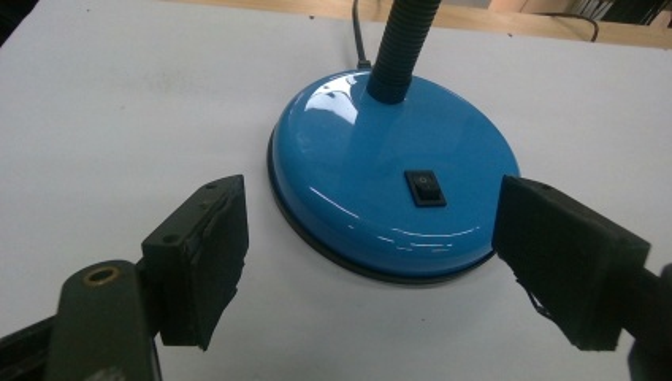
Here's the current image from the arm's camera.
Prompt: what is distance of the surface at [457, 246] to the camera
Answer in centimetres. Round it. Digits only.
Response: 15

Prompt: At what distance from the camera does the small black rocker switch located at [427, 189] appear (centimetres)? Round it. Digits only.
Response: 16

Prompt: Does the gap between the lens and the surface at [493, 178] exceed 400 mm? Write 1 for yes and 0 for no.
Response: 0

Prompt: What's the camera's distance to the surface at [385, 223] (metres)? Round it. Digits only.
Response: 0.15

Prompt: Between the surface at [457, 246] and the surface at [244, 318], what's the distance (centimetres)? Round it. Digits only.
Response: 10

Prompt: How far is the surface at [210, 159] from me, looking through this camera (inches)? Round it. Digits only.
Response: 7

